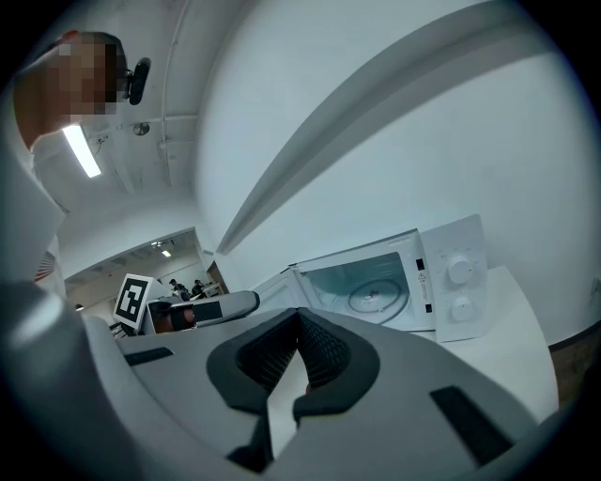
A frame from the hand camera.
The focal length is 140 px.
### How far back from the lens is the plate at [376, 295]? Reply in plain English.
The plate at [376, 295] sits 41.7 cm from the camera.

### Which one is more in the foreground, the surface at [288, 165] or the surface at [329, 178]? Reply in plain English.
From the camera's viewpoint, the closer of the surface at [288, 165] and the surface at [329, 178] is the surface at [329, 178].

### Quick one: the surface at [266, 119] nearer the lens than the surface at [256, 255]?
yes

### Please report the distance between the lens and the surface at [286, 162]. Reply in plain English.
Measured from the camera, the surface at [286, 162] is 73.2 cm away.

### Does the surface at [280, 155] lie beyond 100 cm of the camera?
no

